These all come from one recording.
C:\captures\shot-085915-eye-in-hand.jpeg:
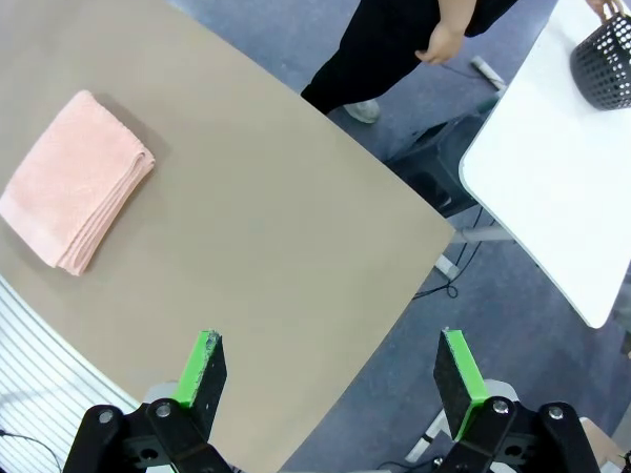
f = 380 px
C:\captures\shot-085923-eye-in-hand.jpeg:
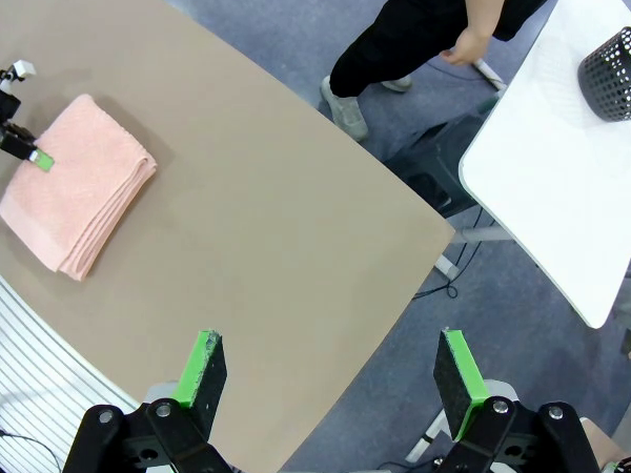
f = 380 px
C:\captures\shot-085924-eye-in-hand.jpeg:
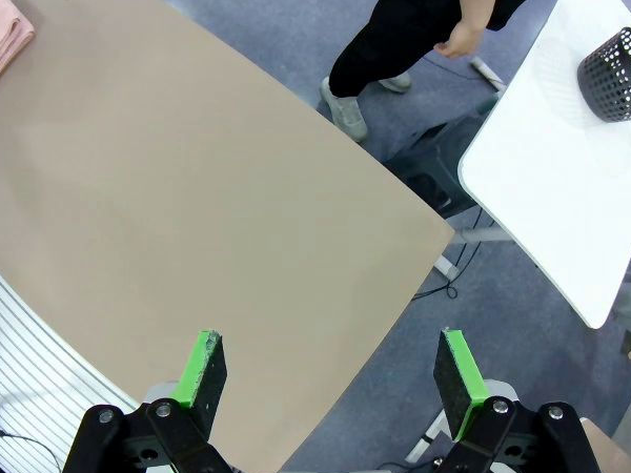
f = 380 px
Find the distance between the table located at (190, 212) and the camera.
60.9 cm.
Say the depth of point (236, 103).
63.2 cm.
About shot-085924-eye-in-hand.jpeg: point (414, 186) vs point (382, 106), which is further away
Point (382, 106).
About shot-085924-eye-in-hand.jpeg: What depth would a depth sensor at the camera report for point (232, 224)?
62.1 cm.
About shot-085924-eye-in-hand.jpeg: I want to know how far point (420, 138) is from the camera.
149.6 cm.
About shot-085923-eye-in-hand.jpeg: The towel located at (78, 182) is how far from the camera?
51.9 cm.
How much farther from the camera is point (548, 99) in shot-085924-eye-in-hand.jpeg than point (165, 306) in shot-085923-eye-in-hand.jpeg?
18.0 cm.
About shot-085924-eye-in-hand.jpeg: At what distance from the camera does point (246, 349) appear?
61.5 cm.
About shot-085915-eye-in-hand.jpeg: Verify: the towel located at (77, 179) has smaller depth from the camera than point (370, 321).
Yes.
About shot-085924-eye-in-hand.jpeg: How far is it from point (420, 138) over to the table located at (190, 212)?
115.3 cm.
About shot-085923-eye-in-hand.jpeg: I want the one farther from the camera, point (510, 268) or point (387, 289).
Point (510, 268).
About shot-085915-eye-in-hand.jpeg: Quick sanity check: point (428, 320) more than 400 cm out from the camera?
No.
